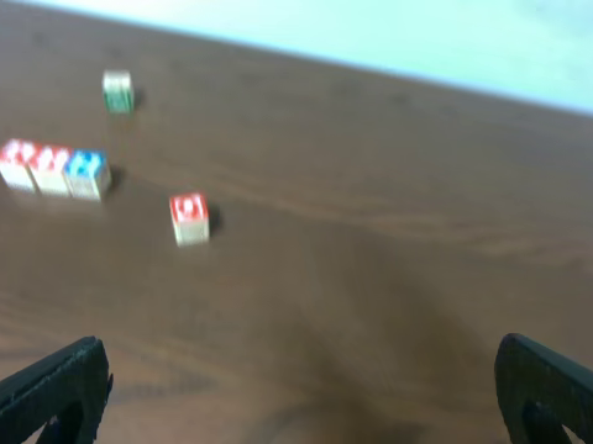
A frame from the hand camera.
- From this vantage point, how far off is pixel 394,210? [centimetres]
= 42.9
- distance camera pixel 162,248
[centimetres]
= 35.9
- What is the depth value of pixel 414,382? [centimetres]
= 30.7
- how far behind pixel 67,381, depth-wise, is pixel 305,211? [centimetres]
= 33.0
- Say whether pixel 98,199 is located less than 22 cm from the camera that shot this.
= No
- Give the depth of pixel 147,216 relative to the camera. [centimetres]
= 38.0
